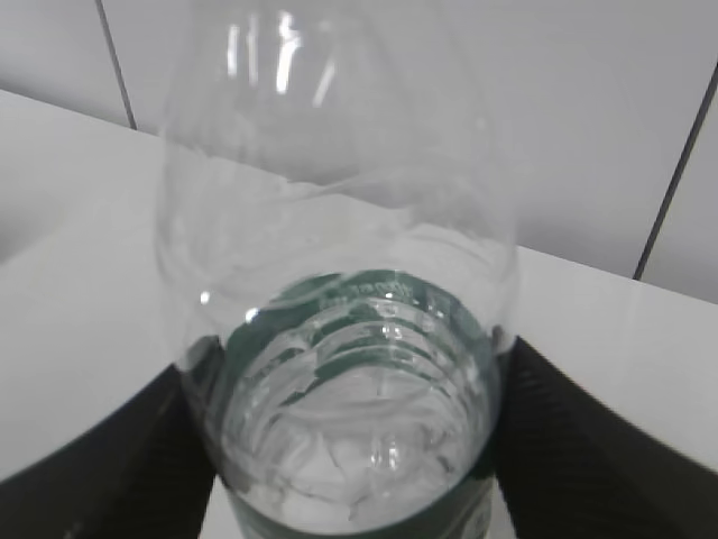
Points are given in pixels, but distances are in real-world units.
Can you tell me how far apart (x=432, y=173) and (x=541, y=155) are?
65 millimetres

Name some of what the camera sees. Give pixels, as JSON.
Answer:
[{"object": "bottle", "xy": [349, 370]}]

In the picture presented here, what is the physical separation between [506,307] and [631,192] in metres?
0.095

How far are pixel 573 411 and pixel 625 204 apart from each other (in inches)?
10.00

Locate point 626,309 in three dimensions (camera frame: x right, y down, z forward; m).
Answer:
(0.136, 0.031, 0.285)

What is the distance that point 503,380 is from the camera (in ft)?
0.345

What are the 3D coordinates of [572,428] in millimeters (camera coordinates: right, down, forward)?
(31, 26, 81)

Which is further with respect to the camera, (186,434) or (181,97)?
(181,97)

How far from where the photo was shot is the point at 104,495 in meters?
0.066

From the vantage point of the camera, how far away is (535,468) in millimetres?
91

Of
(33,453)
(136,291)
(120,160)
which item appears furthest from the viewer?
(120,160)

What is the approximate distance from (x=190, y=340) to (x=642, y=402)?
21.0 cm

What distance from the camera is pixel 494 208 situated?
33.4 cm

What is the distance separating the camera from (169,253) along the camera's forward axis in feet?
1.057

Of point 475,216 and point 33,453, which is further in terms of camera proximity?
point 475,216

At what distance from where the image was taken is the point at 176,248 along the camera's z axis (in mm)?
324

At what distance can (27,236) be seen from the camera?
1.133 feet

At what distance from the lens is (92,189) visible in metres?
0.383
